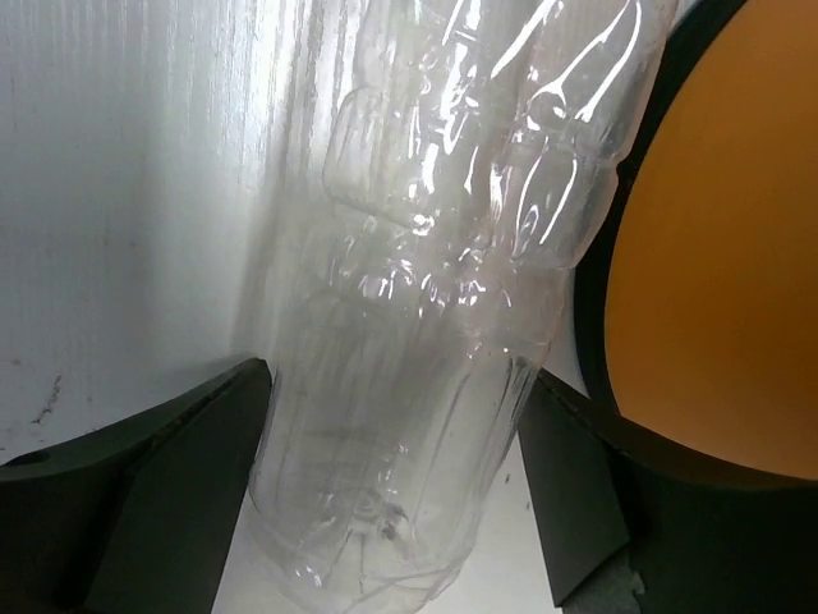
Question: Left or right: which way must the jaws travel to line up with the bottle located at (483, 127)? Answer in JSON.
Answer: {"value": "right"}

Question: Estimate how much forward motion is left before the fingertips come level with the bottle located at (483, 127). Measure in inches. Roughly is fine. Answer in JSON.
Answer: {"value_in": 2}

